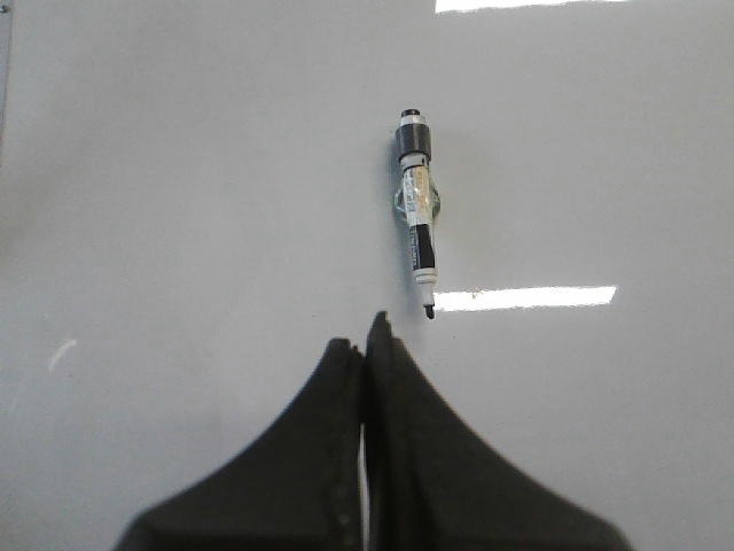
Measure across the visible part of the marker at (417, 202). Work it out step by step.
Physical size ≈ 11.2 cm
Endpoints: (417, 110), (417, 285)
Size in pixels = 285 − 110 = 175 px
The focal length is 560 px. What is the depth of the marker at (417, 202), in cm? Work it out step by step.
Depth = focal length × physical size ÷ size in pixels = 560 × 11.2 ÷ 175 = 35.8 cm
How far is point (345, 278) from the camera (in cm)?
37.4
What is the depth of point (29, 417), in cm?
36.8
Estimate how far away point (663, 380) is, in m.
0.351
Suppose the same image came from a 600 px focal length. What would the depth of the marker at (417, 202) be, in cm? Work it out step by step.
Depth = focal length × physical size ÷ size in pixels = 600 × 11.2 ÷ 175 = 38.4 cm
